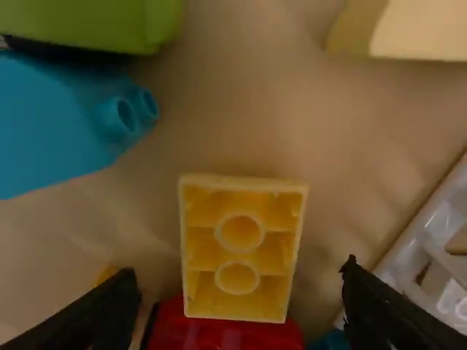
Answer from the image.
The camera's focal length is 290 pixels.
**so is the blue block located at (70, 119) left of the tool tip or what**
yep

